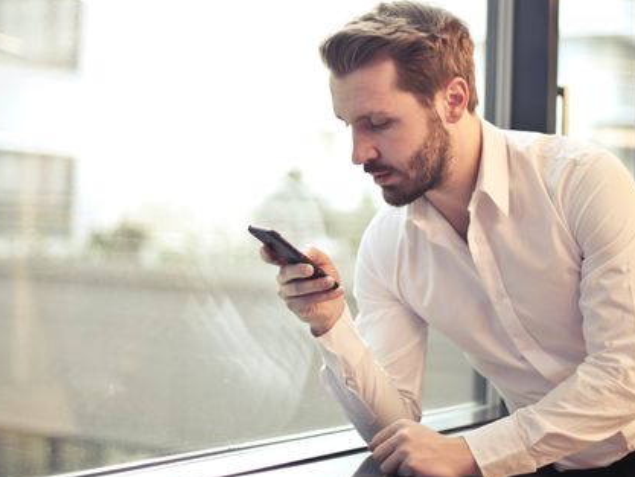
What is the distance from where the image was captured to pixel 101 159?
197 centimetres

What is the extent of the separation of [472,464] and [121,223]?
0.76 metres

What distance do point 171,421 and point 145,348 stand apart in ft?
0.56

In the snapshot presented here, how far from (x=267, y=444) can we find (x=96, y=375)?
523 mm

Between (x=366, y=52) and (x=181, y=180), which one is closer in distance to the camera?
(x=366, y=52)

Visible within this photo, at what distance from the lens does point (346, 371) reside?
1.83 metres

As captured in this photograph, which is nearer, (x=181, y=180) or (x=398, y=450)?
(x=398, y=450)

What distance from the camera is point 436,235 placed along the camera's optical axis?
1957mm

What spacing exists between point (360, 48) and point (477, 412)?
59.4 inches

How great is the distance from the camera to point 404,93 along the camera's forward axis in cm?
176

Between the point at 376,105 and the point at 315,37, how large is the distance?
0.78 meters

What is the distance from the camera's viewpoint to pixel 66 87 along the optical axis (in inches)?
75.1

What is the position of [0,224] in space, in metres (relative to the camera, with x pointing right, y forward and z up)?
(-0.52, 1.80, 0.02)

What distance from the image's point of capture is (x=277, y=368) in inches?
95.6

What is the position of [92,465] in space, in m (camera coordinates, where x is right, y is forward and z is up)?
(-0.40, 1.98, -0.41)

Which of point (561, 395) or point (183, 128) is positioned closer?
point (561, 395)

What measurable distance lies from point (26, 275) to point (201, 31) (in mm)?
633

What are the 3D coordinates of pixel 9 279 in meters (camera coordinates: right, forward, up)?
(-0.51, 1.82, -0.07)

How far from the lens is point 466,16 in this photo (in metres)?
2.98

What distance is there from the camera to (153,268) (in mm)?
2084

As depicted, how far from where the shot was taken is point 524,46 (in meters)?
2.97
